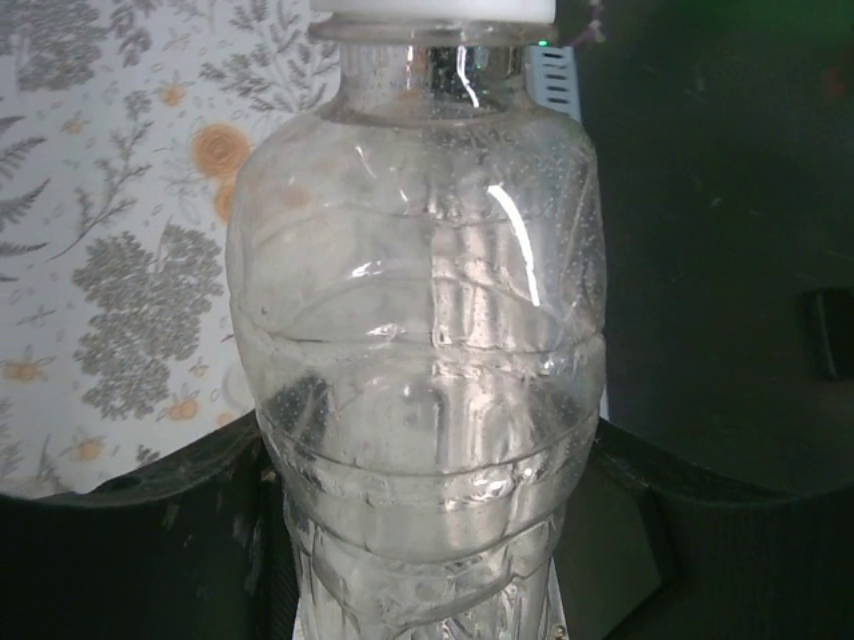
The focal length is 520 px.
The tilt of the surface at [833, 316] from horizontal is 6 deg.
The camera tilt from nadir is 17 deg.
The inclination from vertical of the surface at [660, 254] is 90 deg.
